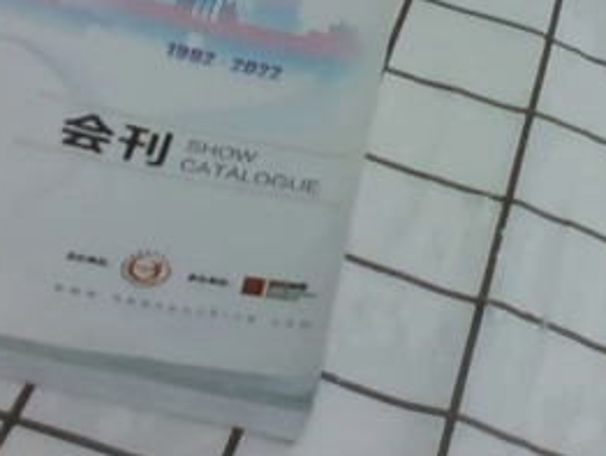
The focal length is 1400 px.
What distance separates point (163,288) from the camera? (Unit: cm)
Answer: It's roughly 34.2 centimeters from the lens.
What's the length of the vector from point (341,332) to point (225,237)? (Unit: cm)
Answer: Around 3.8 centimeters.
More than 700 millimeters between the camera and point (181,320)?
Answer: no
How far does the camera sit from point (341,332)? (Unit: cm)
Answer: Roughly 35.9 centimeters.
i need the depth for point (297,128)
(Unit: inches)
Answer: 15.2 inches.
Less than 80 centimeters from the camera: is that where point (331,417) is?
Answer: yes
